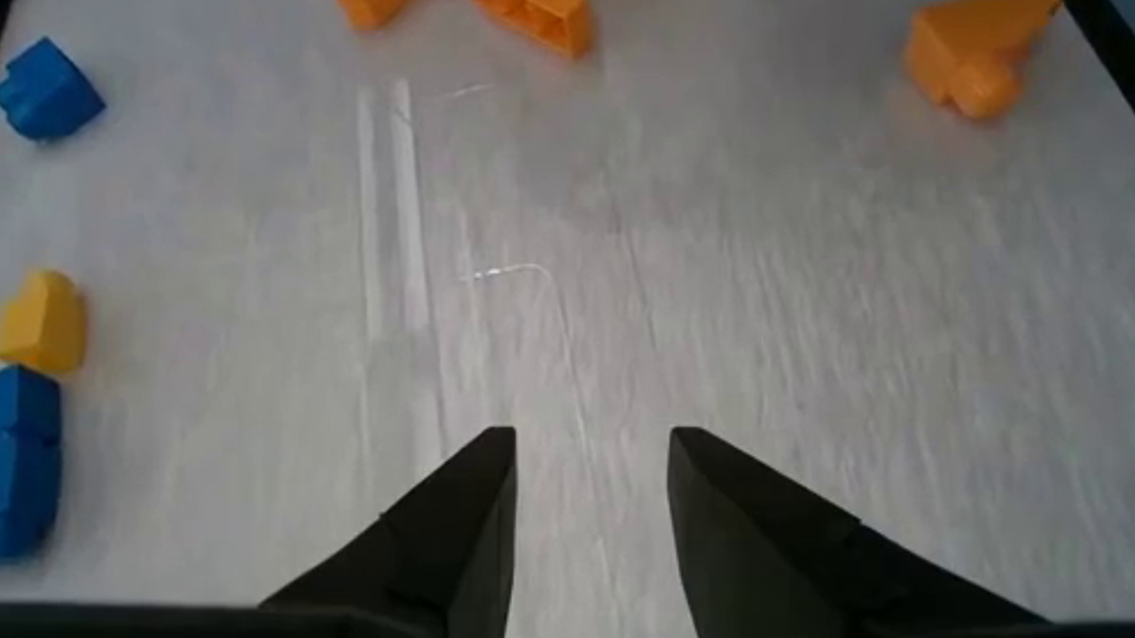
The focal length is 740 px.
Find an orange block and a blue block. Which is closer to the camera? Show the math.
Orange block: pixel (977, 30), depth ~ 35.7 cm
Blue block: pixel (49, 99), depth ~ 51.1 cm
Comparison: 35.7 < 51.1
Answer: orange block
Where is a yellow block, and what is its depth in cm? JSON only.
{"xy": [44, 315], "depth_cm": 41.7}
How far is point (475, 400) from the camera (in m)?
0.37
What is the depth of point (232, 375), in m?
0.41
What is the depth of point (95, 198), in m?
0.49
